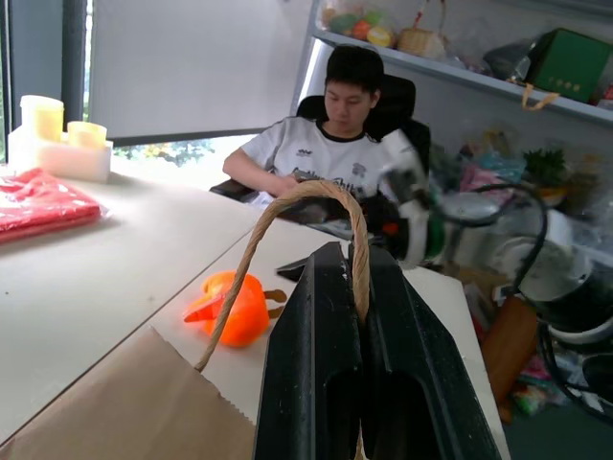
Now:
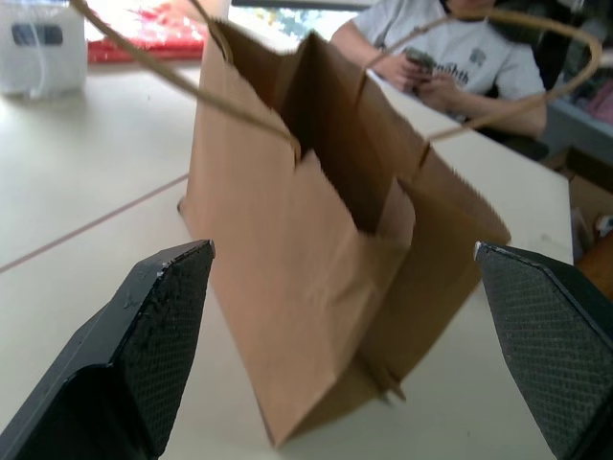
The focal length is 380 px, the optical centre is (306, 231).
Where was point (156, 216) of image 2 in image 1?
out of view
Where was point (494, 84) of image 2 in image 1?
[378, 191]
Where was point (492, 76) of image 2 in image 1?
[375, 184]
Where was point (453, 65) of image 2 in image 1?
[339, 180]
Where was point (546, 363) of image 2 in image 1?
on the gripper
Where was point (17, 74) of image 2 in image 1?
out of view
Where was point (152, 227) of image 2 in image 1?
out of view
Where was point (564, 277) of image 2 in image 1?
on the gripper
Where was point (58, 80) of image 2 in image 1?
out of view
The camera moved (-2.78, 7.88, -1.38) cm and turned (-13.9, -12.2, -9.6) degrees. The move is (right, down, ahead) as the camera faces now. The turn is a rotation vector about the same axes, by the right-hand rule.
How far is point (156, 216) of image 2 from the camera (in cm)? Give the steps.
Match in image 1: out of view, so can't triangulate
Depth by eye: about 31.5 cm
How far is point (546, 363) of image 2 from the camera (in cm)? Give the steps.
Match in image 1: it moves with the camera, so can't triangulate
Depth by eye: about 7.2 cm
